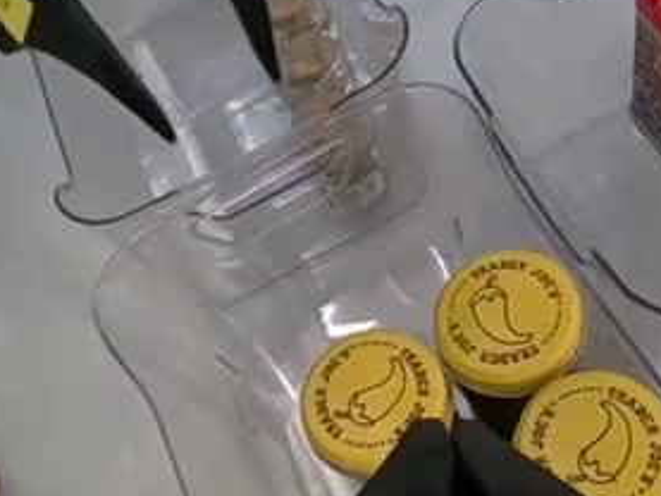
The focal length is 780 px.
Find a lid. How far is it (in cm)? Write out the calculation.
Pixel: (507, 304)
Edge pixels: (437, 324), (583, 324)
Size in the image = 583 - 437 = 146 px
Physical size ≈ 4.8 cm
Distance = focal length × physical size / size in the image = 780 × 4.8 / 146 = 25.6 cm
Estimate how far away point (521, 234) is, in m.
0.394
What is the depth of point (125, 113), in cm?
49.6
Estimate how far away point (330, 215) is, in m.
0.426
